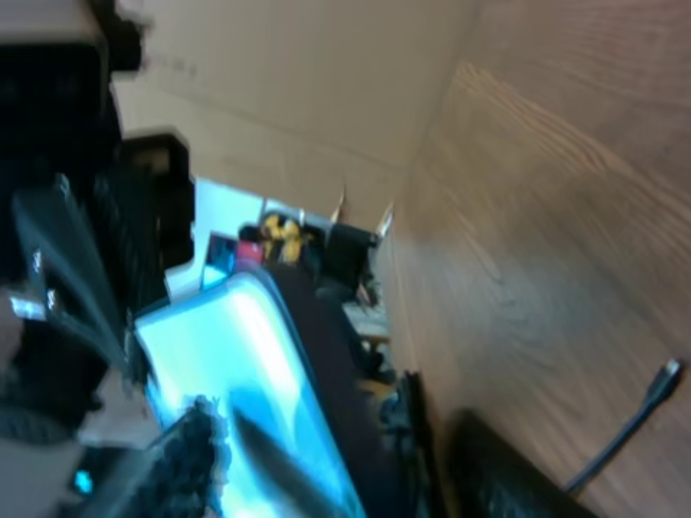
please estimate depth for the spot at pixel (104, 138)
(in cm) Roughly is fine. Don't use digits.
eighteen centimetres
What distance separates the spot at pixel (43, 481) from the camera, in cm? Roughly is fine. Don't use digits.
four hundred eight centimetres
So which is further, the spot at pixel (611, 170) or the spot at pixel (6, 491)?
the spot at pixel (6, 491)
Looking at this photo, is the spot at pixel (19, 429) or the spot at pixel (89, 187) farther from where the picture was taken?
the spot at pixel (19, 429)
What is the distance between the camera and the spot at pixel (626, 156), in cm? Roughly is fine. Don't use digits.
thirty-six centimetres
